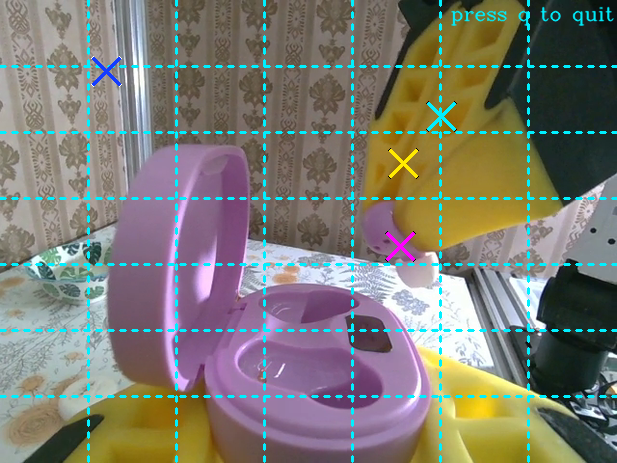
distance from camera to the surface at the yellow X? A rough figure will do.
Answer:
10 cm
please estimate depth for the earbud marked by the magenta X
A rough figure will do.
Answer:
10 cm
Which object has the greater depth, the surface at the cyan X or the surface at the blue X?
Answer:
the surface at the blue X
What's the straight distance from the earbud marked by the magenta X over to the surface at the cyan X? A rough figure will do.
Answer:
4 cm
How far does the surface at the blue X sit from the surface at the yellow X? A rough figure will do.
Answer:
79 cm
